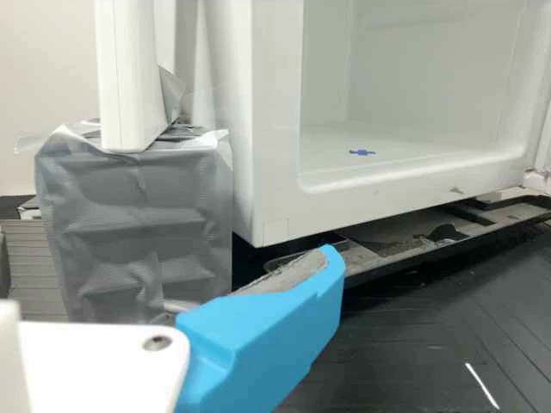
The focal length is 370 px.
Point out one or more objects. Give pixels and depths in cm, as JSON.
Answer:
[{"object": "incubator", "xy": [275, 186], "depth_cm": 23.2}]

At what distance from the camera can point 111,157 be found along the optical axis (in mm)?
185

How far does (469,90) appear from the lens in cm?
41.1

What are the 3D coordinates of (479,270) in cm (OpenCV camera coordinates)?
(15.3, 4.9, 28.9)

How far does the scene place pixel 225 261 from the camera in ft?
0.717

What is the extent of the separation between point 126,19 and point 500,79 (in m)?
0.360

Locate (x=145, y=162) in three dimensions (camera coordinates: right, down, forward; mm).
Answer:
(-67, -22, 190)

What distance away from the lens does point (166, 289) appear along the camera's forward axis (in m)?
0.216

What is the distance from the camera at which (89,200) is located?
0.622ft

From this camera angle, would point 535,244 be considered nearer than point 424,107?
Yes

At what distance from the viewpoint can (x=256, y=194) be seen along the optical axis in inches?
8.93

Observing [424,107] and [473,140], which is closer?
[473,140]

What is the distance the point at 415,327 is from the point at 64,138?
216mm

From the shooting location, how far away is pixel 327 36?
53.3 centimetres

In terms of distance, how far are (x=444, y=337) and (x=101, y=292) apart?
19.5cm

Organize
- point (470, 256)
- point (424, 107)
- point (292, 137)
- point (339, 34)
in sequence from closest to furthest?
1. point (292, 137)
2. point (470, 256)
3. point (424, 107)
4. point (339, 34)

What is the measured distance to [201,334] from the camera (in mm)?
72

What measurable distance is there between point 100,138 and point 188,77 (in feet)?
0.401
